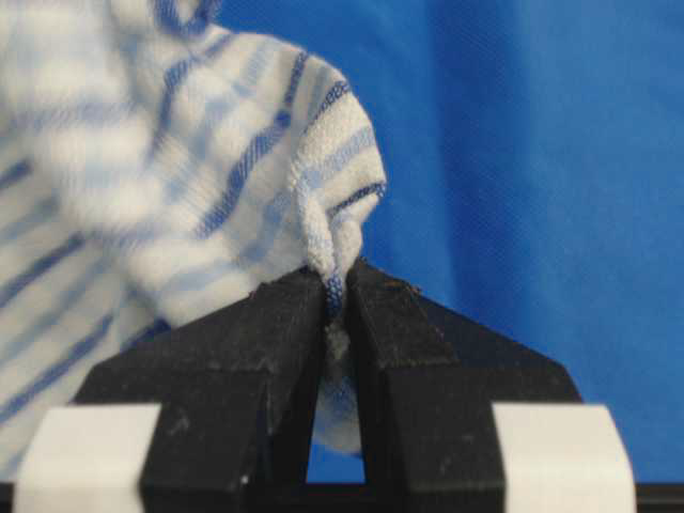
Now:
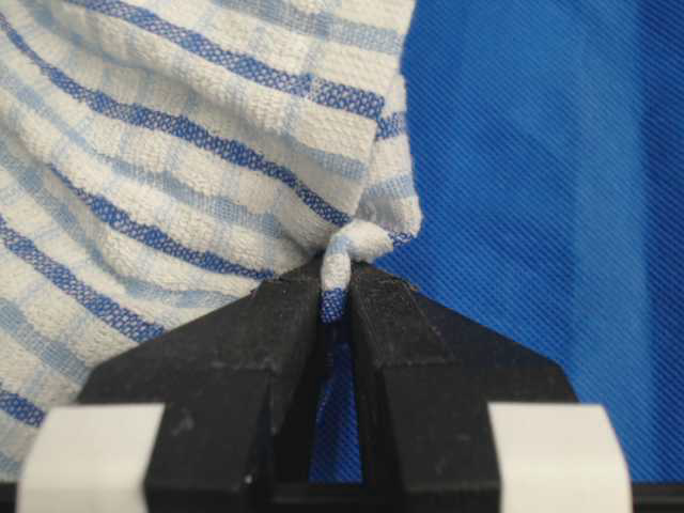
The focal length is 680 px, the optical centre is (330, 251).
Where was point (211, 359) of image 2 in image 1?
on the gripper
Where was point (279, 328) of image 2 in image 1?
on the gripper
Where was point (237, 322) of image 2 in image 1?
on the gripper
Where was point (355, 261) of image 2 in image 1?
moved
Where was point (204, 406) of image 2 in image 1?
on the gripper
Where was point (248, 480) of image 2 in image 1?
on the gripper
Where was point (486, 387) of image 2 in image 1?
on the gripper
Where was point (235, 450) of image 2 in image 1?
on the gripper
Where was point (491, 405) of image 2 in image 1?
on the gripper
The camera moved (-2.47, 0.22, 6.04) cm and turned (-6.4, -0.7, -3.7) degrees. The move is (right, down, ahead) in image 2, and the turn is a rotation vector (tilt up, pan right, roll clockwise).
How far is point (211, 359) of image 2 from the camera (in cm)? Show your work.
Match in image 1: it moves with the camera, so can't triangulate
Estimated depth ≈ 8.7 cm
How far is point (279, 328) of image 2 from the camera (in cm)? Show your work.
Match in image 1: it moves with the camera, so can't triangulate
Estimated depth ≈ 9.8 cm
